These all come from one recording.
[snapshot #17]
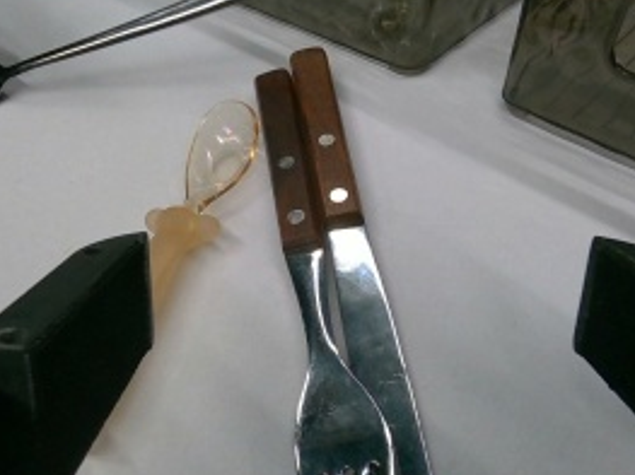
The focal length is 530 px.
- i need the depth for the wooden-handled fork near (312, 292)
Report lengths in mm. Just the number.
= 157
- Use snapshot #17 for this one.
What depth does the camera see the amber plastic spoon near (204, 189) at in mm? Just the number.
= 193
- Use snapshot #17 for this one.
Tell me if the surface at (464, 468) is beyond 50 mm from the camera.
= Yep.
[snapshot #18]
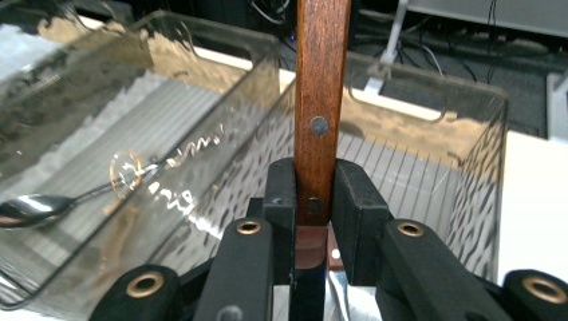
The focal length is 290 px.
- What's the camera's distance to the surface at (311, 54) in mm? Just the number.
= 77
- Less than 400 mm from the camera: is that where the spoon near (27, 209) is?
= Yep.
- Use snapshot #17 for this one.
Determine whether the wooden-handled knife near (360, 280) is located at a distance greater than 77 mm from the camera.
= Yep.
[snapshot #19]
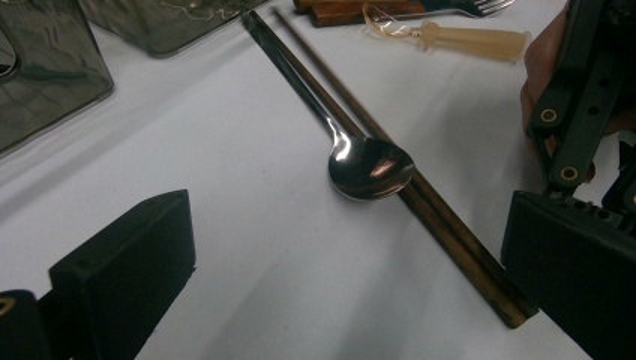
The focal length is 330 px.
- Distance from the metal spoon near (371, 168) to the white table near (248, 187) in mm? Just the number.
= 59
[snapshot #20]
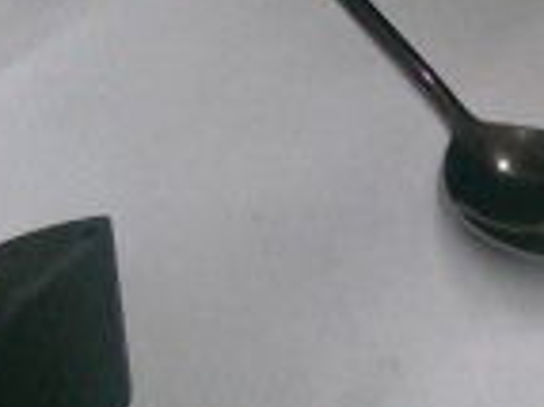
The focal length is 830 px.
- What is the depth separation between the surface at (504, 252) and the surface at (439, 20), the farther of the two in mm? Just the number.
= 42
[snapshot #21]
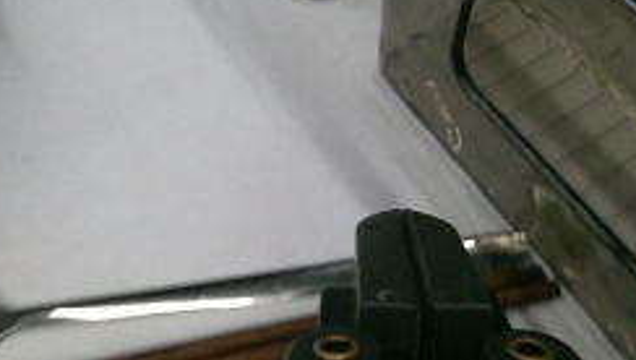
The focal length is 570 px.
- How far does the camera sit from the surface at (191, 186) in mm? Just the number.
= 160
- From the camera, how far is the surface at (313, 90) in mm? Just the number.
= 173
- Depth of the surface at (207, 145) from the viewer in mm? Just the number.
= 167
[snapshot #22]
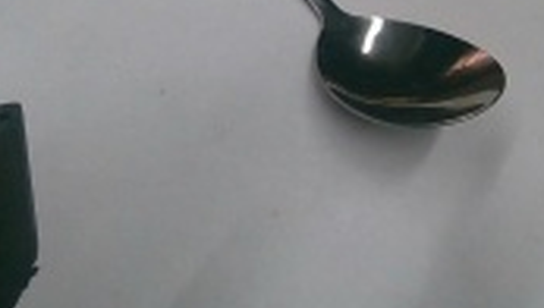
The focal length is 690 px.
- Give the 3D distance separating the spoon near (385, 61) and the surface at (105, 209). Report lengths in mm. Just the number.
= 70
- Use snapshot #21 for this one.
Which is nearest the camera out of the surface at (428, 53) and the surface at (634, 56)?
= surface at (634, 56)
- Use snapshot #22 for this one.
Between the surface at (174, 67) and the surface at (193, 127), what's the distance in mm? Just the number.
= 18
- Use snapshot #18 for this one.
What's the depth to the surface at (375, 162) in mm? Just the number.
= 272
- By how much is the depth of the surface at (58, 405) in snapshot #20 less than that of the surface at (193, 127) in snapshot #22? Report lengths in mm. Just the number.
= 78
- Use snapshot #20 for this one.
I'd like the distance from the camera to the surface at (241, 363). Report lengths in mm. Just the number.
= 145
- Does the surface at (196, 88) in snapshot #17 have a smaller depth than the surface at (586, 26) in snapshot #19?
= Nope.
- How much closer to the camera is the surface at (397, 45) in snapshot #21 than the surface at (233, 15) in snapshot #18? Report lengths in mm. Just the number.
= 916
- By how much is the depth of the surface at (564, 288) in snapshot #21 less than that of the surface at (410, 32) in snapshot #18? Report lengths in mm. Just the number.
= 1525
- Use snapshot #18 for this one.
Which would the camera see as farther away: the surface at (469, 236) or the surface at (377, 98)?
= surface at (377, 98)
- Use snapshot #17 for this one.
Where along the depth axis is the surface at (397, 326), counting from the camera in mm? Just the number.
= 151
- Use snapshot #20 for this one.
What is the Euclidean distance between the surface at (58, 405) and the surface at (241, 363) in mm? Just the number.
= 69
